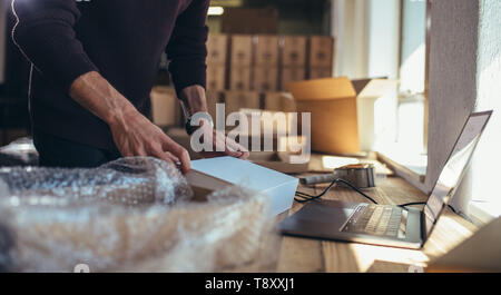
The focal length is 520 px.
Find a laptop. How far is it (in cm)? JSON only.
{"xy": [389, 216], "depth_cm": 96.1}
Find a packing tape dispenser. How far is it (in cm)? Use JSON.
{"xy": [347, 175], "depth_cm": 135.4}
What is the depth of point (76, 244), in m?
0.61
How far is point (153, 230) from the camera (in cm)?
62.4
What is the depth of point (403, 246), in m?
0.81
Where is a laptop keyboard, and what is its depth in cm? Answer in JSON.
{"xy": [377, 220], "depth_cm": 93.0}
